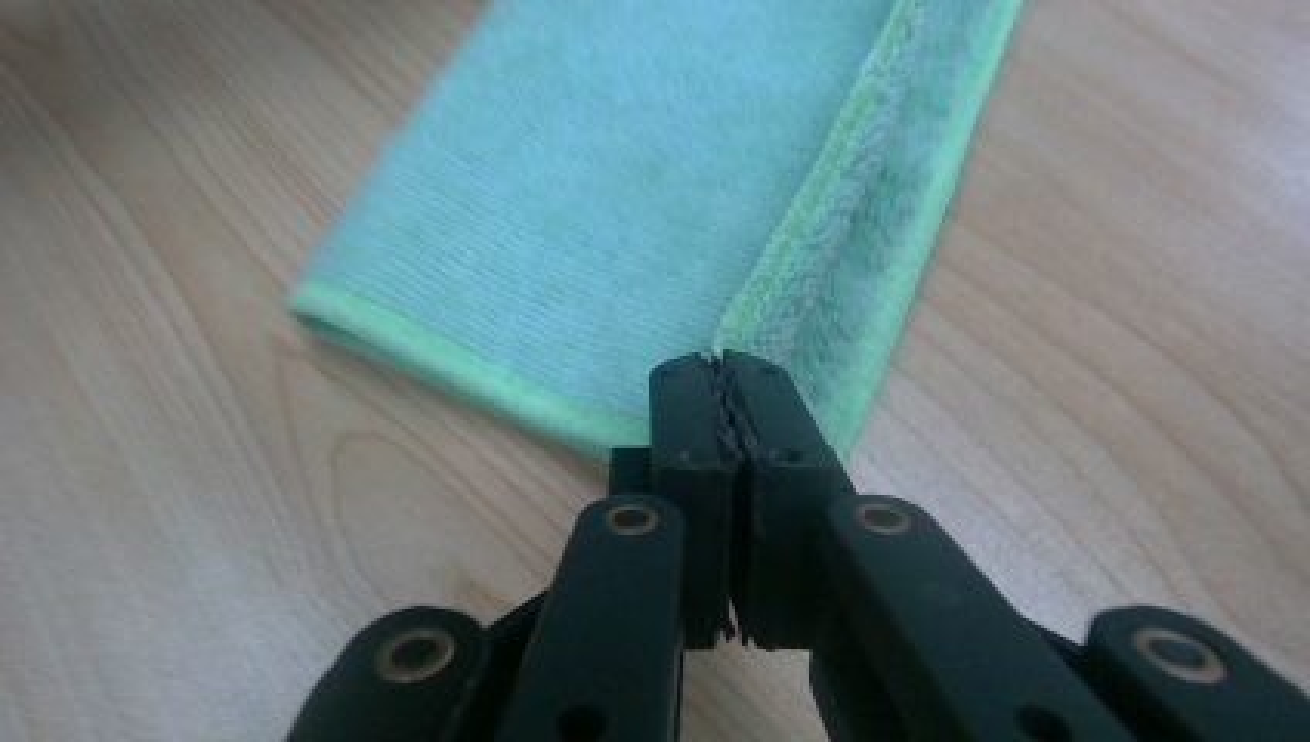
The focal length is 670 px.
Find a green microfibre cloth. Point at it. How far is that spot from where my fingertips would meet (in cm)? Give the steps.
Where the fingertips would meet: pixel (707, 409), depth: about 11.2 cm
Green microfibre cloth: pixel (656, 187), depth: about 16.3 cm
Ahead = object depth - fingertip depth = 16.3 - 11.2 = 5.1 cm
Right of the fingertips: about -0.8 cm
Down from the fingertips: about -5.1 cm
Straight-line distance = sqrt(ahead^2 + right^2 + down^2) = sqrt(5.1^2 + (-0.8)^2 + (-5.1)^2) = 7.3 cm
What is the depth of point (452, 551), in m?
0.13
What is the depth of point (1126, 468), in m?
0.13
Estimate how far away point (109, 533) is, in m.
0.14
